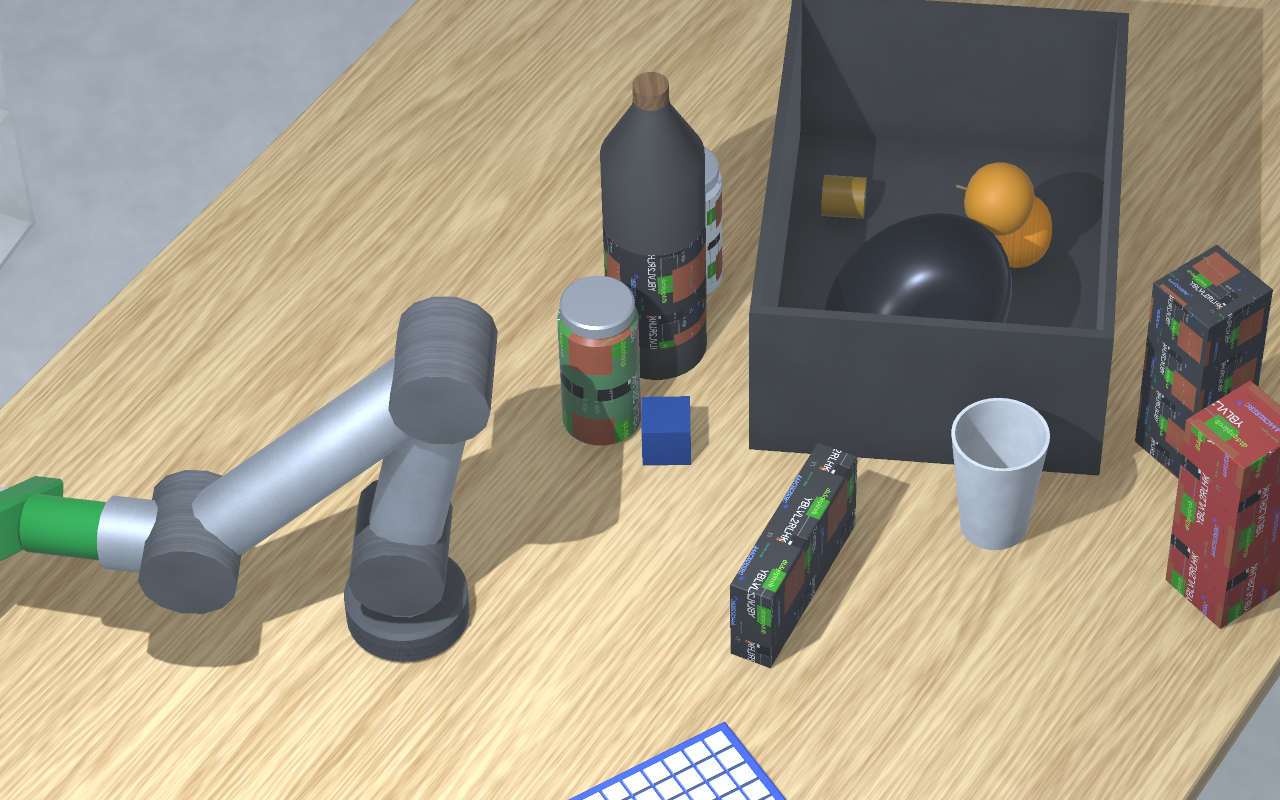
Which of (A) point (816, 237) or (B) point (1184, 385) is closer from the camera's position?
(B) point (1184, 385)

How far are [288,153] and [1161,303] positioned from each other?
869mm

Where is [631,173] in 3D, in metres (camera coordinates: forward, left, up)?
(3.105, 0.007, 0.188)

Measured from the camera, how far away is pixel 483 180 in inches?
135.83

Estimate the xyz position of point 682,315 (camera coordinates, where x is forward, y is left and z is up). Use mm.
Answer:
(3226, -37, 73)

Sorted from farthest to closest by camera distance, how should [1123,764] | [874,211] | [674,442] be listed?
[874,211] > [674,442] > [1123,764]

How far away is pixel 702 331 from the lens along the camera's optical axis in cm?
326.9

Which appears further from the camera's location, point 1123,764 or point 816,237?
point 816,237

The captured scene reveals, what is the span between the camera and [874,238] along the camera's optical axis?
10.817 ft

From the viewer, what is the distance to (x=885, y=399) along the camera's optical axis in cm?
315.3

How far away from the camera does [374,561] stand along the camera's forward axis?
2.987 meters

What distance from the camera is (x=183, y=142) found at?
436.7cm

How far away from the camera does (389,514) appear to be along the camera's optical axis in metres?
2.972

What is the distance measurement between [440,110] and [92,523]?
712 mm

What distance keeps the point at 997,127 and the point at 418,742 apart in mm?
846

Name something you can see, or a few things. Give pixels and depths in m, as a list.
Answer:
- cylinder (843, 196): 3.377 m
- cup (998, 469): 3.047 m

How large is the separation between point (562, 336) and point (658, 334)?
0.122 meters

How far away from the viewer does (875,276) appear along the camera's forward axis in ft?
10.856
